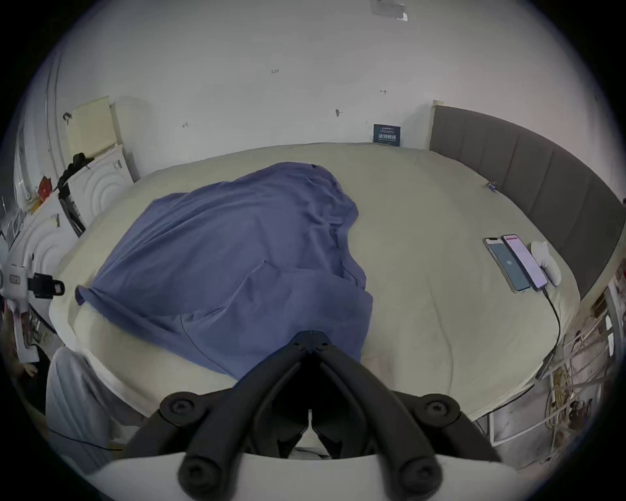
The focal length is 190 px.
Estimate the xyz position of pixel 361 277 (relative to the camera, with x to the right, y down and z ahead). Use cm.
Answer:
(6.6, 3.6, 24.6)

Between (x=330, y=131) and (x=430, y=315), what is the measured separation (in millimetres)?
1094

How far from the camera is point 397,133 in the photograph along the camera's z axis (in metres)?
0.932

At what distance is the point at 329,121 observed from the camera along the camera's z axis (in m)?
0.912

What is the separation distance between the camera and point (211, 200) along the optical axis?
0.407 meters

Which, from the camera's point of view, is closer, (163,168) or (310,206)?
(310,206)

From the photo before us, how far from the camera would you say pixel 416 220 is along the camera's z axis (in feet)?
1.109

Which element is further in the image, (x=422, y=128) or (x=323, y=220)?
(x=422, y=128)

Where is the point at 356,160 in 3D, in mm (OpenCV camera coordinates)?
(166, -344, 639)

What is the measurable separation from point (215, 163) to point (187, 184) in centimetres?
26.5

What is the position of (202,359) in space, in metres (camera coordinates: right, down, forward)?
(-0.122, 0.121, 0.159)

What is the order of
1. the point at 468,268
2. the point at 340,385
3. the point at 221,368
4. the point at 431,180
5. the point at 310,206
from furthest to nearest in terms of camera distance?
the point at 431,180 > the point at 310,206 > the point at 468,268 > the point at 221,368 > the point at 340,385

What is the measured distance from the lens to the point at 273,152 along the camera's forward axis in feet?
2.682

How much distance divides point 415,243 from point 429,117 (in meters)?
1.137

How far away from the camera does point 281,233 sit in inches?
12.49

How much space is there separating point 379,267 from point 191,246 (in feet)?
1.067

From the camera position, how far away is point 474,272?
238 millimetres

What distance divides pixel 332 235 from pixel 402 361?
218mm

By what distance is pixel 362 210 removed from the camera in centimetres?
36.9

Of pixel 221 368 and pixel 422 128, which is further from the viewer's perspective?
pixel 422 128

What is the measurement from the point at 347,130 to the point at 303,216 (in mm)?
912

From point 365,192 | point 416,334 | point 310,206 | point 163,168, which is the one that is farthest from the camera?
point 163,168

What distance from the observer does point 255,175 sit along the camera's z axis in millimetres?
464
